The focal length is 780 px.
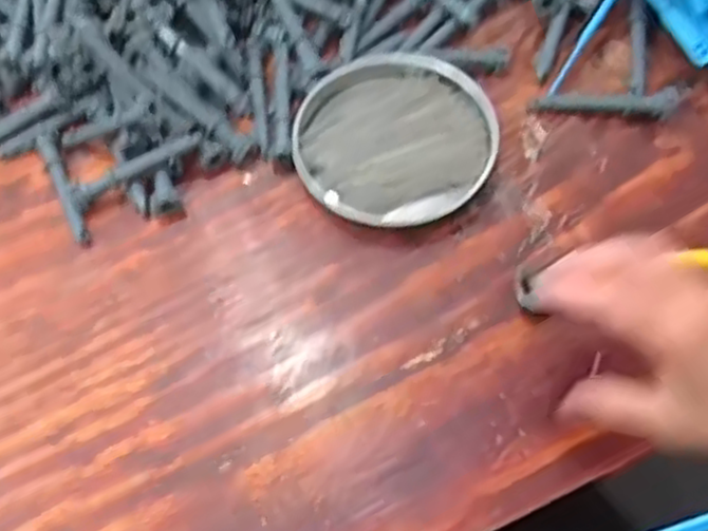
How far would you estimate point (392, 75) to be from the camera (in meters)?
0.564

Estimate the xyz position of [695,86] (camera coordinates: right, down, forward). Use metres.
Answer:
(0.235, -0.124, 0.553)

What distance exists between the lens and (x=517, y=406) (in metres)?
0.460

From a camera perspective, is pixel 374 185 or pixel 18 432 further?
pixel 374 185

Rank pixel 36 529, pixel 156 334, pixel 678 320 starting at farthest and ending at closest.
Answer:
pixel 156 334
pixel 36 529
pixel 678 320

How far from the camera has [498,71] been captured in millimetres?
571

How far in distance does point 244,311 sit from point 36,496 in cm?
16.2

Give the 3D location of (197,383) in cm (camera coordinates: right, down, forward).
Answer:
(-9.6, 7.2, 47.3)

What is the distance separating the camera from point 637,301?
1.238 feet

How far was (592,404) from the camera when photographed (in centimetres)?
40.5

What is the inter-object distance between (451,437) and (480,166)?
0.182 metres

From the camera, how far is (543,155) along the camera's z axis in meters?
0.537

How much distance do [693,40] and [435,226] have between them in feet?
0.704

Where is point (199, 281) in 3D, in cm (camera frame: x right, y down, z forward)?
(-10.0, 1.0, 50.2)

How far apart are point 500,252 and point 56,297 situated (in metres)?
0.287

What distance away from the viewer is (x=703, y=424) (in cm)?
38.0

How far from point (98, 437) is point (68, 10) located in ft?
1.016

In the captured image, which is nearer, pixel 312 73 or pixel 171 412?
pixel 171 412

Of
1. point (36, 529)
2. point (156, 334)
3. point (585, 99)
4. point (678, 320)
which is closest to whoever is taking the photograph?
point (678, 320)

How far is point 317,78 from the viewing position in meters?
0.557

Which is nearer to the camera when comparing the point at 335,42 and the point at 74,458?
the point at 74,458

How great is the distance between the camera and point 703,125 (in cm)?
54.3

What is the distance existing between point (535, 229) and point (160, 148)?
256 mm
